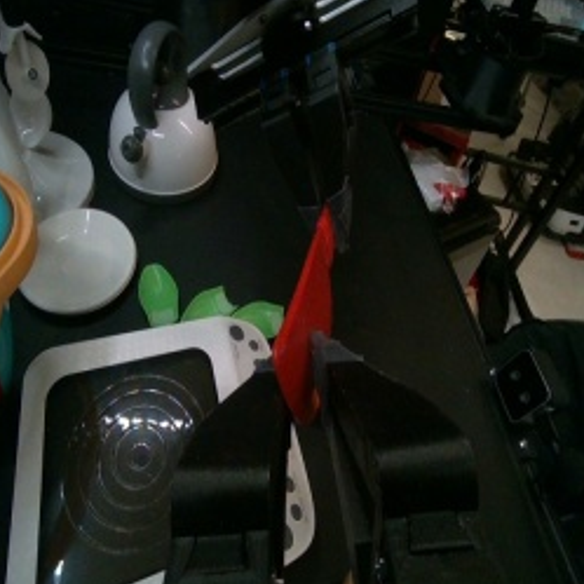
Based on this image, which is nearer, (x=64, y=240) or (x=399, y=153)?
(x=64, y=240)

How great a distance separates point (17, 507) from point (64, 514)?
2.5 centimetres

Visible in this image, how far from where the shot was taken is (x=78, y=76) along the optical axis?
0.48 metres

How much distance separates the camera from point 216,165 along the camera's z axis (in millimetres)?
429

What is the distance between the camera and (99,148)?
419 mm

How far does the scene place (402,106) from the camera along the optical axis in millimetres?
598

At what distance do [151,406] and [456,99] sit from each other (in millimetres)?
617

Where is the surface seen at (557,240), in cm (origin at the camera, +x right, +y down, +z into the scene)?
(135.1, -19.8, 184.9)

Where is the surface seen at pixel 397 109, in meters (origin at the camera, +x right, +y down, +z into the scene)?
(0.171, -0.223, 0.596)

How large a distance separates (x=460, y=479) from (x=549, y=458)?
313 millimetres

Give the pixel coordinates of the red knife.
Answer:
(320, 277)

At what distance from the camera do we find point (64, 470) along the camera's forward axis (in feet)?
0.72

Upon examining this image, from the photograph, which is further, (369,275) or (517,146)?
(517,146)

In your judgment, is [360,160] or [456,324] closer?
[456,324]

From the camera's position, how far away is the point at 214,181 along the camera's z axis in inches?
16.93

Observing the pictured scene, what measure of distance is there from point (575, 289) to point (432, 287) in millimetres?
1723

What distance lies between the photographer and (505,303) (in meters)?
1.36

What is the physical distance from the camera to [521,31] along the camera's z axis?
0.59 meters
